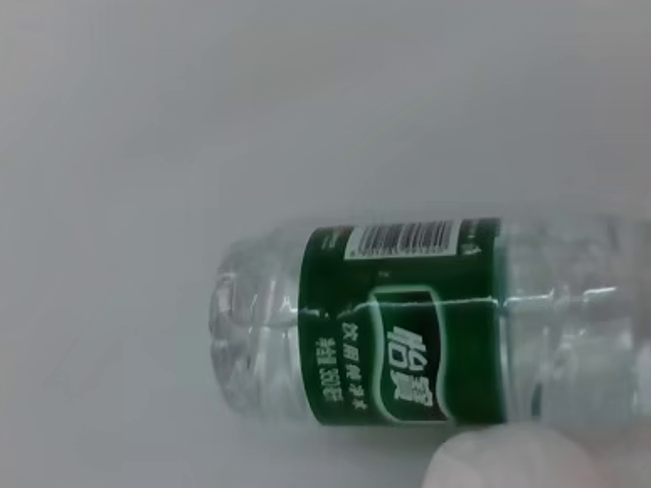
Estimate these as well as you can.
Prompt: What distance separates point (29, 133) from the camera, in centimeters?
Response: About 42.1 cm

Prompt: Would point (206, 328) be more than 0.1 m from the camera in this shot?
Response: Yes

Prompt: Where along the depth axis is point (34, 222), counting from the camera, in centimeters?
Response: About 39.4 cm

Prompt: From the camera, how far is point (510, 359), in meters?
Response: About 0.266 m

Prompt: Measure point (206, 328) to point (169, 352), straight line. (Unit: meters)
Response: About 0.015 m

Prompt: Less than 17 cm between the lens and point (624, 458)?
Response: No

